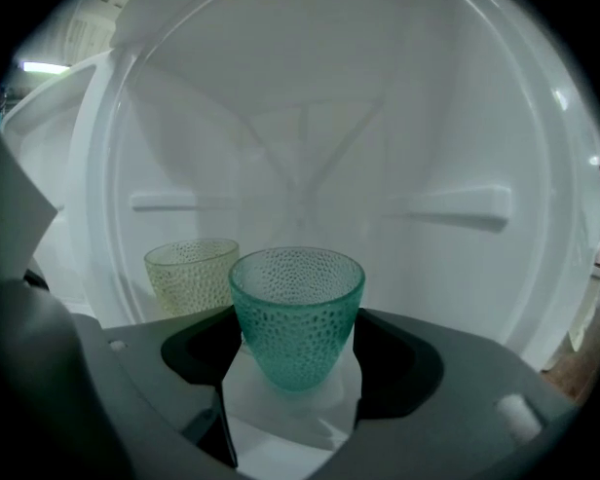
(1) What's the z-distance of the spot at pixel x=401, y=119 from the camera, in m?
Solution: ~0.12 meters
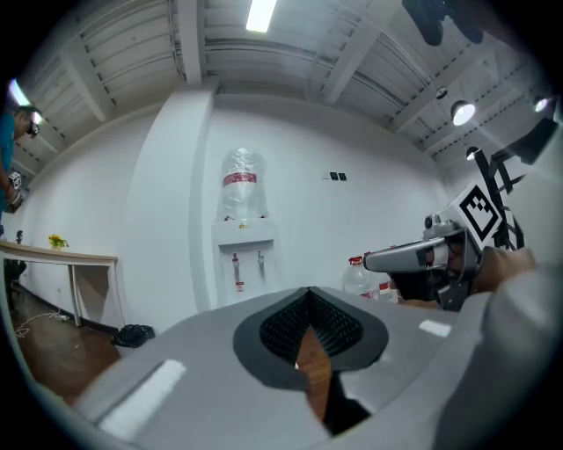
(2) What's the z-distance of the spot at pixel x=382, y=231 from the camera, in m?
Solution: ~1.40 meters
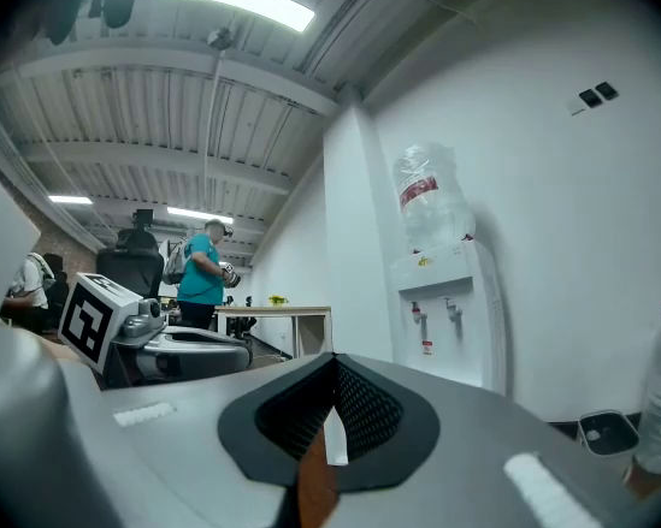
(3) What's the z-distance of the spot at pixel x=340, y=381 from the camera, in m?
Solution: ~0.10 meters
